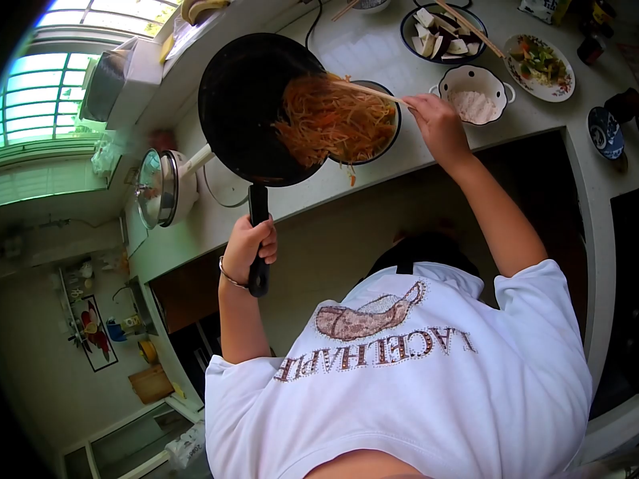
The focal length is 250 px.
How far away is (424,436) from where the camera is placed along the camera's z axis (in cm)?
13.5

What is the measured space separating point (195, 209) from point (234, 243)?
0.67 m

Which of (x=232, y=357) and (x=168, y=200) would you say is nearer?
(x=232, y=357)

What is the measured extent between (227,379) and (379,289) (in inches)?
11.39

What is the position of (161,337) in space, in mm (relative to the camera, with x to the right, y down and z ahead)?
(-1225, 732, 1493)

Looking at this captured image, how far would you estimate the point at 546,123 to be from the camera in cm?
29.4

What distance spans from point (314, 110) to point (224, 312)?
0.40 m

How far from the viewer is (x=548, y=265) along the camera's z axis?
20.8 cm

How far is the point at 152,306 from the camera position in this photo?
1499 millimetres

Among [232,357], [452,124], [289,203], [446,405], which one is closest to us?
[446,405]

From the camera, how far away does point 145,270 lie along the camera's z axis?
1.37m

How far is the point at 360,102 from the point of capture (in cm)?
41.8

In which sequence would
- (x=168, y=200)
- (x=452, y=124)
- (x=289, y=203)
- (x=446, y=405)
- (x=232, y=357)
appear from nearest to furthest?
1. (x=446, y=405)
2. (x=452, y=124)
3. (x=232, y=357)
4. (x=289, y=203)
5. (x=168, y=200)

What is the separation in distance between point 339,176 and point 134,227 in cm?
163.7

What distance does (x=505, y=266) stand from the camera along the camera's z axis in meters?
0.27

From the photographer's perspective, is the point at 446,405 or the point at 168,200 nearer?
the point at 446,405

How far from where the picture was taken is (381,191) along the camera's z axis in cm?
121.4

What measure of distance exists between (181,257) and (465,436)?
117.7cm

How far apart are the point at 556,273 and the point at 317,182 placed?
514 mm

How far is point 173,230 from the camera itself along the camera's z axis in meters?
1.02

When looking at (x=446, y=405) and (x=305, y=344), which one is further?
(x=305, y=344)

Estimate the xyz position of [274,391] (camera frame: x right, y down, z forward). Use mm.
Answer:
(-57, 174, 244)

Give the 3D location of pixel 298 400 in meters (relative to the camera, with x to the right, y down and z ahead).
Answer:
(-0.027, 0.166, 0.216)
